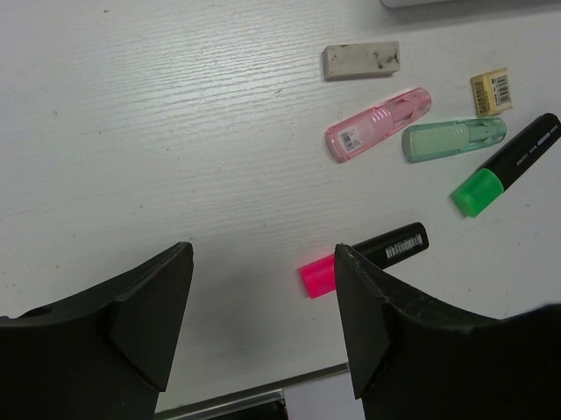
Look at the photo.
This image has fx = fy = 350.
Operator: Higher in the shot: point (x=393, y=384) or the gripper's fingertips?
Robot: the gripper's fingertips
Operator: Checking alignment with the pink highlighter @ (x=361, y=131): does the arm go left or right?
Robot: right
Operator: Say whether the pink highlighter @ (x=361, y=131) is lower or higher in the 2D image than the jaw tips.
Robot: higher
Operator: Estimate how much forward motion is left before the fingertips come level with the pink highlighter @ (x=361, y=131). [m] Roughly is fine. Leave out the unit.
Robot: 0.12
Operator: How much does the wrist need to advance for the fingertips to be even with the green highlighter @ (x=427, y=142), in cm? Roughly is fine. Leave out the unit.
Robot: 12
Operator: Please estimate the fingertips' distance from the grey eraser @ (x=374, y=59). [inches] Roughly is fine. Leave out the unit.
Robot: 7
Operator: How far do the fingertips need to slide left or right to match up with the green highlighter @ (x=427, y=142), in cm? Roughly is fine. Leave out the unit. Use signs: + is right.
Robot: 12
